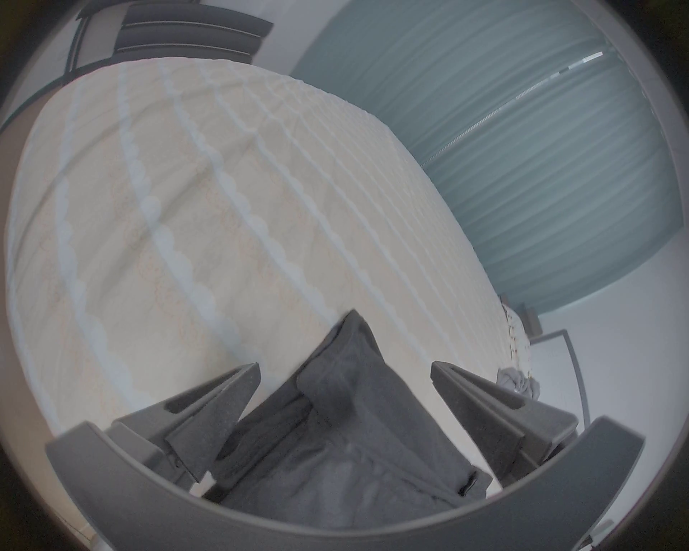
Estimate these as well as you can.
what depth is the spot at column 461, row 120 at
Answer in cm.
Roughly 92.9cm from the viewpoint.
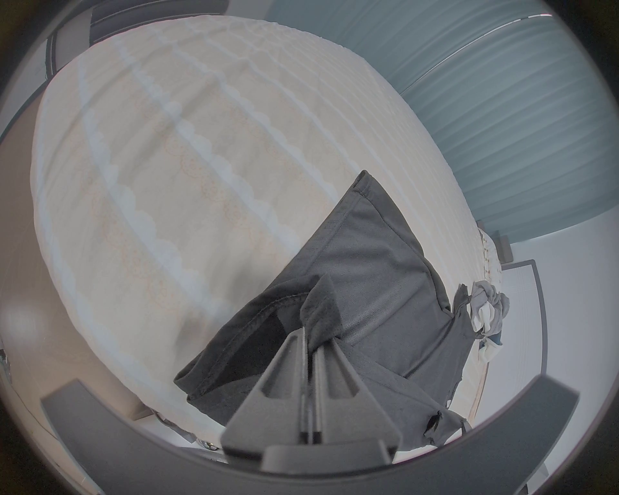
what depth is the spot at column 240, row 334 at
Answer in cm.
Roughly 9.9cm from the viewpoint.
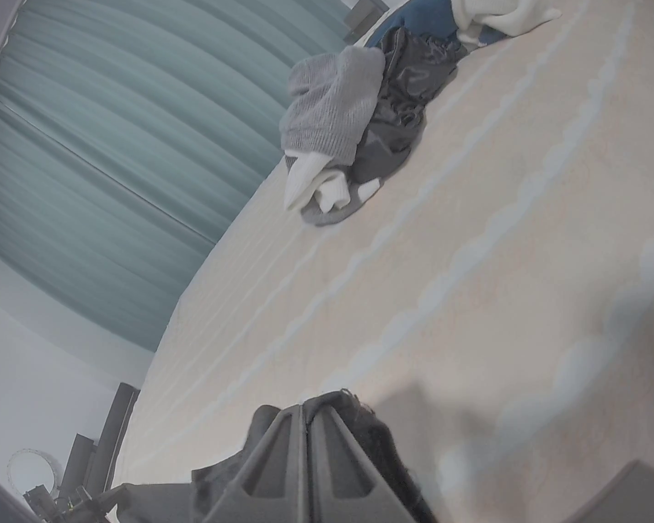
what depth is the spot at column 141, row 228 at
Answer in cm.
Roughly 139.3cm from the viewpoint.
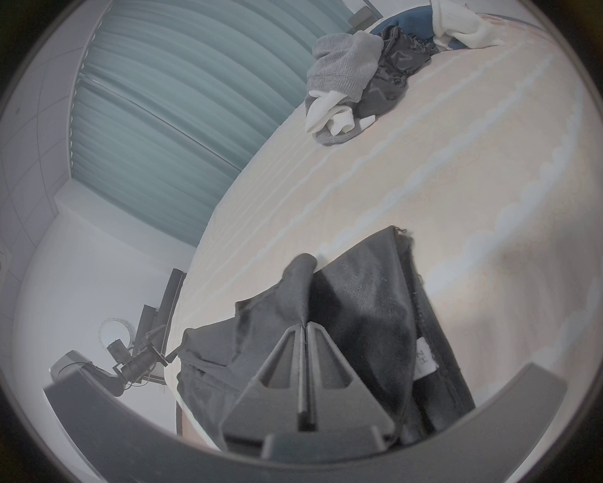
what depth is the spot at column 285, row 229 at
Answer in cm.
Roughly 24.3cm from the viewpoint.
